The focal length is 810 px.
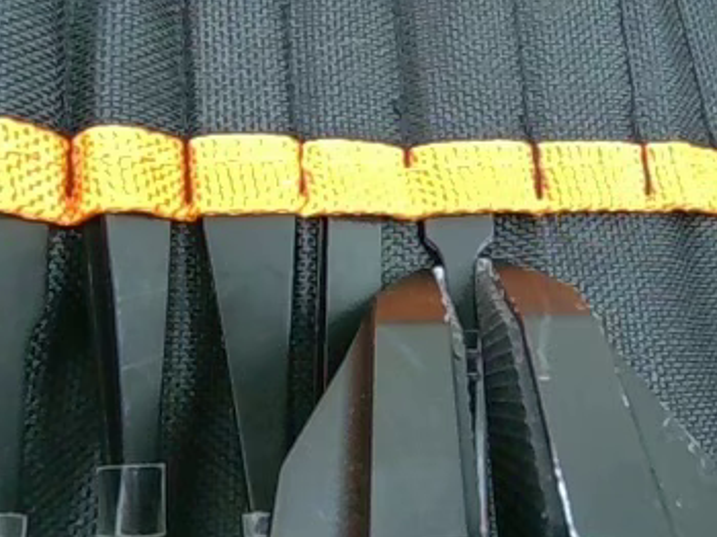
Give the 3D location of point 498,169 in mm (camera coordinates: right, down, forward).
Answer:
(18, -13, 105)

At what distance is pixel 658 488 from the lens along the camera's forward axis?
6.1 centimetres

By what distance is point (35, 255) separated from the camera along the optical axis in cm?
9.1

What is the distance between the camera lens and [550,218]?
10.7cm

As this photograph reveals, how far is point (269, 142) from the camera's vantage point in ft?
0.322

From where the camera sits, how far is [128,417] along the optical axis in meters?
0.090

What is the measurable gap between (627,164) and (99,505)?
7.9 centimetres

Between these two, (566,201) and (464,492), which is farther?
(566,201)

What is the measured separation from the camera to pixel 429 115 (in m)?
0.105

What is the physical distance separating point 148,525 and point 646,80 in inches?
3.50

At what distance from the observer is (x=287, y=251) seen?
0.096 metres

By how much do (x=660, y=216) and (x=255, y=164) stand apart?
0.058m

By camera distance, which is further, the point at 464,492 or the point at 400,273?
the point at 400,273

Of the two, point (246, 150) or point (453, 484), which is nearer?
point (453, 484)

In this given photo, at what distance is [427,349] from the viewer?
74 mm

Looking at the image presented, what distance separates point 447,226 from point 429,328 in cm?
2.8

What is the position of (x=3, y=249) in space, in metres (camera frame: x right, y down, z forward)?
(-0.038, -0.002, 0.089)

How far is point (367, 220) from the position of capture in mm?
100

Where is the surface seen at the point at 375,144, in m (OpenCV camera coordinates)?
(0.002, -0.016, 0.103)

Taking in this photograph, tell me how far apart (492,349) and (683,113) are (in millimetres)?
55

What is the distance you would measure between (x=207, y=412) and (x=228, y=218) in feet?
0.074
